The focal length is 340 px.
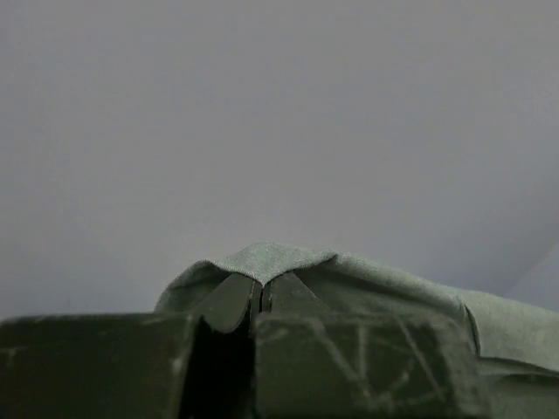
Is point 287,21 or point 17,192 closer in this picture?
point 287,21

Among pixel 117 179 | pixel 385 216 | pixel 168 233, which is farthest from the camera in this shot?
pixel 385 216

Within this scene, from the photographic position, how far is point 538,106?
0.517 meters

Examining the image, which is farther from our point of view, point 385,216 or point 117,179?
point 385,216

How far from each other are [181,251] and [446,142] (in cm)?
45.8

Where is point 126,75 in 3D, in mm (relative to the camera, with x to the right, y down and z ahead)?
(-176, -157, 383)

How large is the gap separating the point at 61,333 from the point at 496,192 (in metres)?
0.724

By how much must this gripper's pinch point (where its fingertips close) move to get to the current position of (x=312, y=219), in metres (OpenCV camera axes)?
(0.057, -0.008, 0.429)

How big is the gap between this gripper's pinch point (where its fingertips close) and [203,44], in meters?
0.317

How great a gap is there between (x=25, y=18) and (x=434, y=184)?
1.924ft

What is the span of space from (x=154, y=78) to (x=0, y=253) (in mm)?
356

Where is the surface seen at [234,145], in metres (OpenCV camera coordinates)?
(-0.065, -0.094, 0.465)

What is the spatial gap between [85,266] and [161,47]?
36.4 cm

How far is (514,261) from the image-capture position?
781 millimetres

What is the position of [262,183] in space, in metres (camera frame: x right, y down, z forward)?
(-0.029, -0.046, 0.513)

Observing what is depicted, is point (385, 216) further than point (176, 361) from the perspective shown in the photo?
Yes

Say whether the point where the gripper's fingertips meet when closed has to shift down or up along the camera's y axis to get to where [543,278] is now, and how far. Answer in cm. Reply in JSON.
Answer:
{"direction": "down", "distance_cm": 13.2}

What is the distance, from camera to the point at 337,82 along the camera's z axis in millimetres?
433

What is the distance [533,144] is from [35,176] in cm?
75.2

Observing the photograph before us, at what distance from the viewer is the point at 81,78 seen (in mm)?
376

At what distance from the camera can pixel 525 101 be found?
50.6cm

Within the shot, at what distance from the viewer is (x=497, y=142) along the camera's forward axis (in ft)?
1.796

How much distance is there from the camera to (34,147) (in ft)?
1.354

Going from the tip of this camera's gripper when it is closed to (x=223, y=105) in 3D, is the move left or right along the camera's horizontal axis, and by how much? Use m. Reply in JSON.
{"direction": "left", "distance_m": 0.068}

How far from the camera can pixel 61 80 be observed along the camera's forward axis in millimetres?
374

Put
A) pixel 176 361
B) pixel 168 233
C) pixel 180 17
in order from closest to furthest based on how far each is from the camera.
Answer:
pixel 176 361 → pixel 180 17 → pixel 168 233

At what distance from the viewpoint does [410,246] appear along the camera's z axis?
0.673 m
